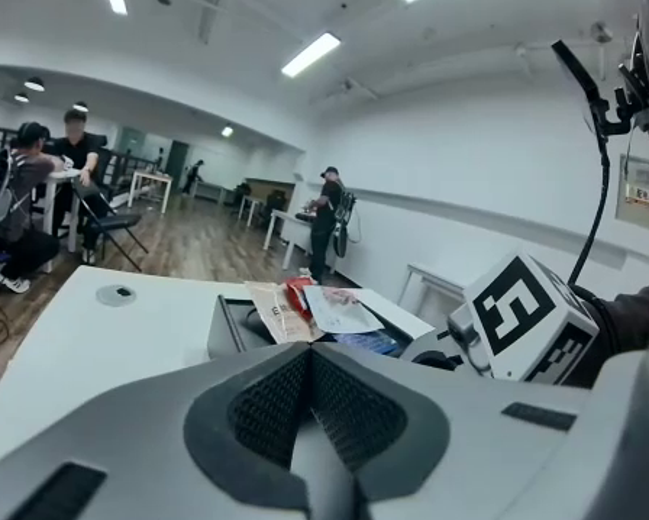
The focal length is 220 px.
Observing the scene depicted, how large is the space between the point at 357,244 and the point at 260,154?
13.028 ft

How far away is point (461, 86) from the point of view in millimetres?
1974

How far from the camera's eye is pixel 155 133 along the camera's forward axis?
3.809 m

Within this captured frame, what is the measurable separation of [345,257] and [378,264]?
0.626 m

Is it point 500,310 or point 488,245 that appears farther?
point 488,245

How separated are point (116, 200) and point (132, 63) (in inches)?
94.54

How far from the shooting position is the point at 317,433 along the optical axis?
8.26 inches

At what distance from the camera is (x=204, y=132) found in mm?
4502

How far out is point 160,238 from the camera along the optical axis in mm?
2389

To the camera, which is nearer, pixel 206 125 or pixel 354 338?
pixel 354 338

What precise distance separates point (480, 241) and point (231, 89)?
444.1 centimetres

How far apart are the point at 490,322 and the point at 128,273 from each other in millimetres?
522

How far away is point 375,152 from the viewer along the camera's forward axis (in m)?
3.005

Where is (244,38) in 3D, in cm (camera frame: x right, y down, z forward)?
(-122.7, -350.9, 232.4)

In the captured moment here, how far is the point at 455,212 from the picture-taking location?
2.200m

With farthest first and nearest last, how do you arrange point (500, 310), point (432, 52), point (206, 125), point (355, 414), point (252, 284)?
point (206, 125) > point (432, 52) > point (252, 284) > point (500, 310) > point (355, 414)

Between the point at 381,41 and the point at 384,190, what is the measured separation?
6.514 feet

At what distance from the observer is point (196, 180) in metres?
4.866

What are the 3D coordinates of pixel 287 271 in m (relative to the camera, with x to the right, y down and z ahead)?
(-0.507, 0.164, 3.001)

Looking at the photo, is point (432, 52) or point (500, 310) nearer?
point (500, 310)

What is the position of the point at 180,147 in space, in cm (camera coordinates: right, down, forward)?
(-363.1, -281.0, 441.6)

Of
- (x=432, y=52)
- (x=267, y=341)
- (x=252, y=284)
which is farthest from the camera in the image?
(x=432, y=52)

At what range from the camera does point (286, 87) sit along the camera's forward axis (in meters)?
3.512
